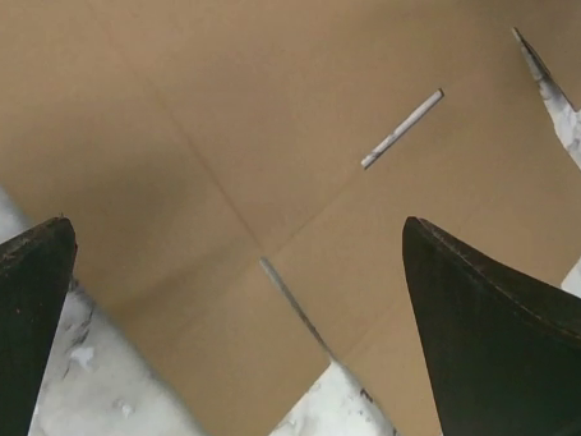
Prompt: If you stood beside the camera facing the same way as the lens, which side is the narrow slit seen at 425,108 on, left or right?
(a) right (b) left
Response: (a) right

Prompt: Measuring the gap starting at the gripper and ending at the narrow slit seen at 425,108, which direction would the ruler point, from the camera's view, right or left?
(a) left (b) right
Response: (b) right

